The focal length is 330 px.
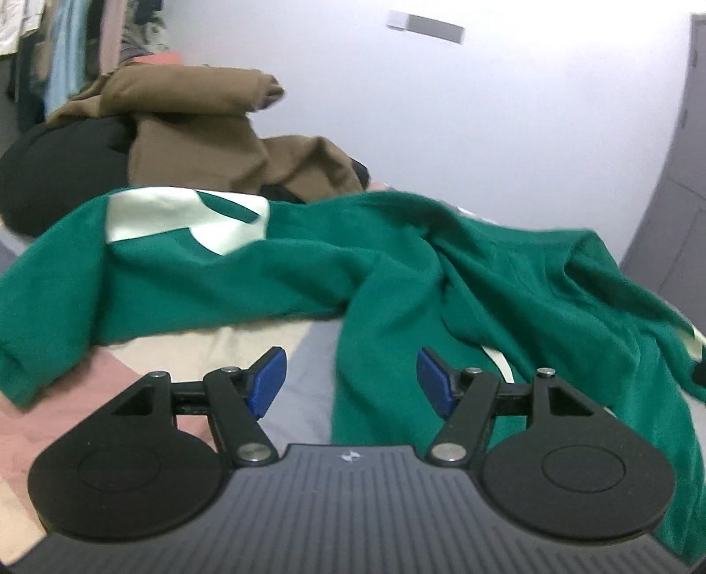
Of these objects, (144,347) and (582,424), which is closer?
(582,424)

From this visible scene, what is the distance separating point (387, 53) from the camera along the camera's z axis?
1283 millimetres

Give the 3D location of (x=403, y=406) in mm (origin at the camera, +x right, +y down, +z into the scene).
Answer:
(33, 87, 219)

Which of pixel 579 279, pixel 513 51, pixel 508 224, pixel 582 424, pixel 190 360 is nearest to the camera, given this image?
pixel 582 424

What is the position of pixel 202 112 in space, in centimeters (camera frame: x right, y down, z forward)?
(-20.8, -23.0, 37.4)

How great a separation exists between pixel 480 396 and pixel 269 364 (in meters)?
0.076

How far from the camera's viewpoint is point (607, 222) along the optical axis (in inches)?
54.03

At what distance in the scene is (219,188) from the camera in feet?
1.207

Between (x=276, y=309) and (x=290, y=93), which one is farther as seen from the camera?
(x=290, y=93)

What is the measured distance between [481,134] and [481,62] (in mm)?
355

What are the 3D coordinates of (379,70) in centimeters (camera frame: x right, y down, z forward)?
(11.2, -100.2, 133.7)

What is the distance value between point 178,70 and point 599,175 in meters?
1.765

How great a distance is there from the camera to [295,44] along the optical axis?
133.8 cm

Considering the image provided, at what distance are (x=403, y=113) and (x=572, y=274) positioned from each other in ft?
4.142

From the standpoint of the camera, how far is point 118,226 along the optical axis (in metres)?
0.259

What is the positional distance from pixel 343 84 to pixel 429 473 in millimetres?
1687

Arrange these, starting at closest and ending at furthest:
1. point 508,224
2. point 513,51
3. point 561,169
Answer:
1. point 513,51
2. point 561,169
3. point 508,224

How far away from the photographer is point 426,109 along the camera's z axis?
1388mm

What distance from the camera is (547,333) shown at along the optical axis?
0.287m

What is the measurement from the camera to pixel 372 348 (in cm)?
25.7

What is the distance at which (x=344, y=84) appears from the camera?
1.411 meters

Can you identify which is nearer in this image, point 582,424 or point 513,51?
point 582,424

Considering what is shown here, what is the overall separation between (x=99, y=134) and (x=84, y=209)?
194mm
